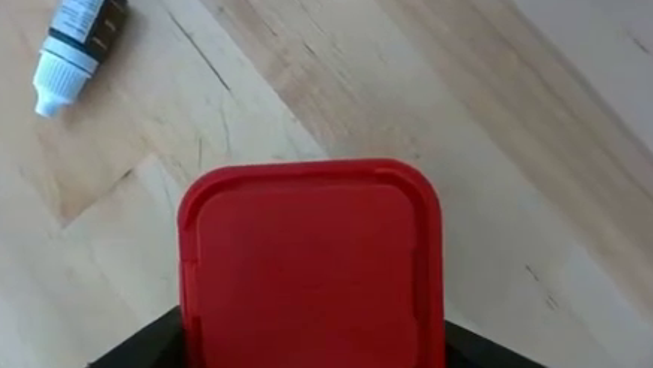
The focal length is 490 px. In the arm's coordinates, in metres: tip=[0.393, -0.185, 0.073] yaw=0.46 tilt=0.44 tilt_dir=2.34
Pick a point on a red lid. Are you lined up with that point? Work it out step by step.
Red lid: pixel (310, 293)
Going straight down, the gripper lands at: (303, 328)
Gap right in the picture ≈ 0.003 m
Gap up in the picture ≈ 0.009 m
Picture right, in the arm's axes = (cos(yaw), sin(yaw)) = (cos(0.46), sin(0.46)) = (0.896, 0.444)
Picture up, in the arm's axes = (-sin(yaw), cos(yaw)) = (-0.444, 0.896)
Move = gap right × picture right + gap up × picture up = 0.003 × (0.896, 0.444) + 0.009 × (-0.444, 0.896) = (-0.001, 0.009) m
New position = tip + move = (0.393, -0.185) + (-0.001, 0.009) = (0.392, -0.176) m
Distance to move = √((-0.001)² + 0.009²) = 0.009 m
Lined up (within 0.02 m)? 0.009 < 0.02, so yes
